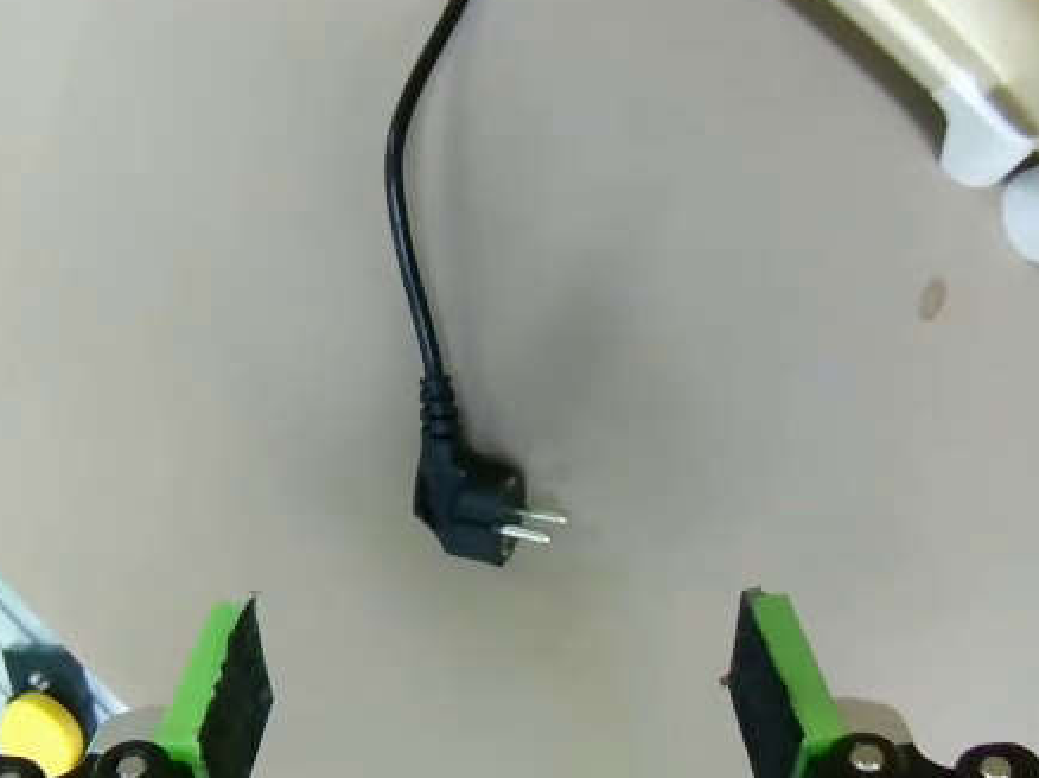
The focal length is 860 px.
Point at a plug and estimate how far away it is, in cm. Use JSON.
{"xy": [468, 494], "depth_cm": 29.9}
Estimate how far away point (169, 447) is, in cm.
33.6
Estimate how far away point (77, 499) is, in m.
0.344
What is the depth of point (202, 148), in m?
0.323
